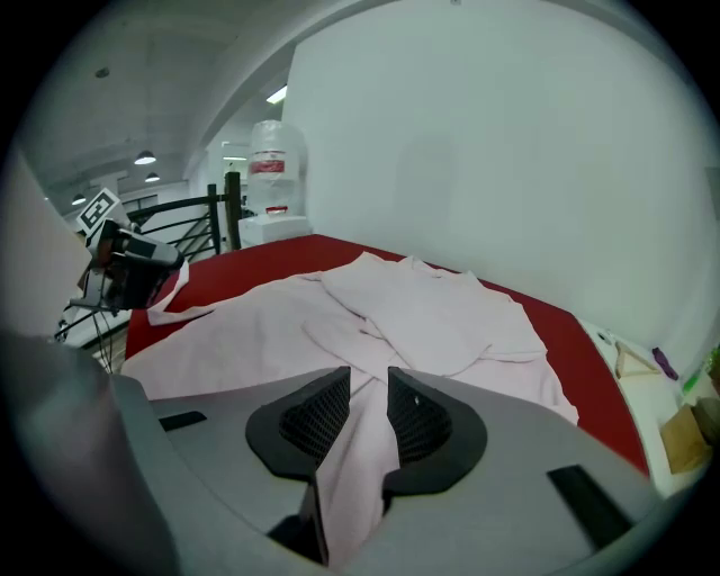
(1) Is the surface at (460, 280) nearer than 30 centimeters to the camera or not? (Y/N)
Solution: N
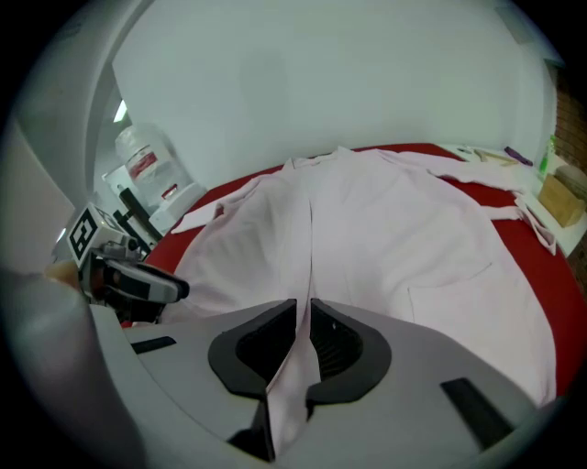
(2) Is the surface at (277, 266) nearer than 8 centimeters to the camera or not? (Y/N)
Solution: N
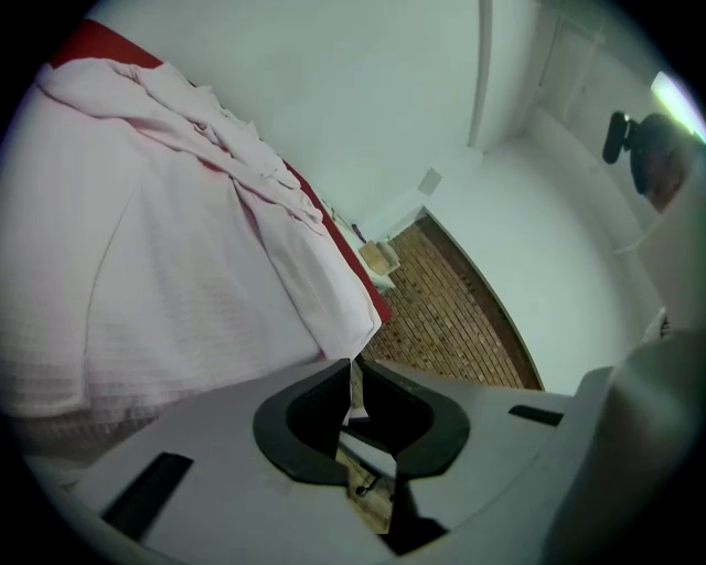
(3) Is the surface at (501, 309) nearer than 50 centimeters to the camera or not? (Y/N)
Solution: N
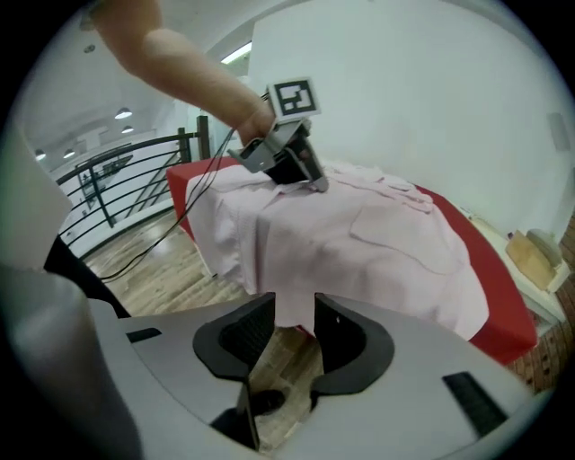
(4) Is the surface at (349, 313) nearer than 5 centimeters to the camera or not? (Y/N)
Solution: N
